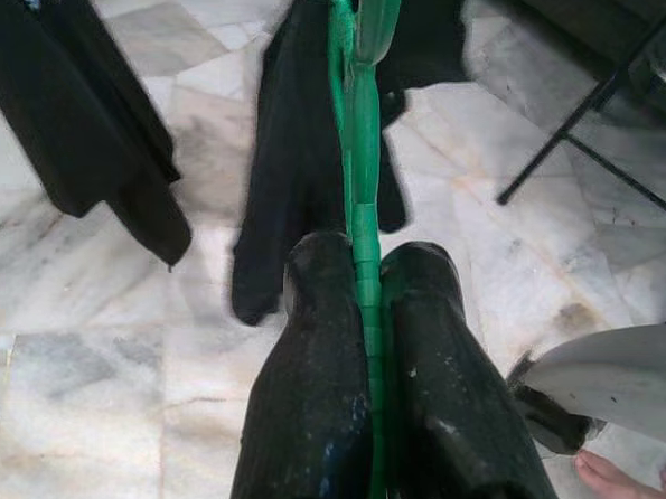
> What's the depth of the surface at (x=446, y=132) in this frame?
About 104.8 cm
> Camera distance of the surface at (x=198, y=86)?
About 103.4 cm
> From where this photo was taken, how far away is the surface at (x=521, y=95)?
About 112.4 cm
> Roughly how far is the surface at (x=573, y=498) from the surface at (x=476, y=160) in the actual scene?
About 69.0 cm
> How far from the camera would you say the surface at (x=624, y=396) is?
About 35.7 cm
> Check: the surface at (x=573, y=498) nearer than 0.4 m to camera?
No
